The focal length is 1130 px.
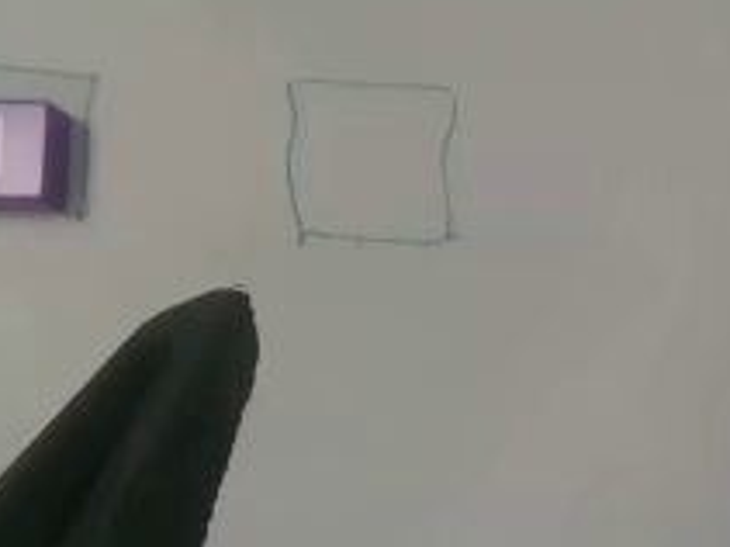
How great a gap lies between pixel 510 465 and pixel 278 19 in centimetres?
15.2

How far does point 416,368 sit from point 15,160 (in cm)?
12.9

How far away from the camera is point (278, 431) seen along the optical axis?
34.2cm

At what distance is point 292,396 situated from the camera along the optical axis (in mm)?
343

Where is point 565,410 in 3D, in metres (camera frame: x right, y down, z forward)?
(0.060, 0.040, 0.327)

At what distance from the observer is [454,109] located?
1.137ft

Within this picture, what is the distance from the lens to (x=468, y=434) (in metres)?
0.331

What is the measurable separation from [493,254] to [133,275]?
10.8cm

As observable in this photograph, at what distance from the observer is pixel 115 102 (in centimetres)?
36.6

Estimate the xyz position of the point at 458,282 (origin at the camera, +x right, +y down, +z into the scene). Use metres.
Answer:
(0.029, 0.003, 0.338)

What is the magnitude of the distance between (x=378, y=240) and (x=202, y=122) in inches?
2.54

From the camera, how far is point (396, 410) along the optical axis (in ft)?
1.103

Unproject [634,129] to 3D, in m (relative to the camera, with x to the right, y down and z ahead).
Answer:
(0.082, -0.043, 0.335)

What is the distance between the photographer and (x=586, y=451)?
324 mm

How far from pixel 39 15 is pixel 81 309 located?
0.091 meters

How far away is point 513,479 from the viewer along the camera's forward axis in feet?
1.071

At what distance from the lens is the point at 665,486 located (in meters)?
0.317
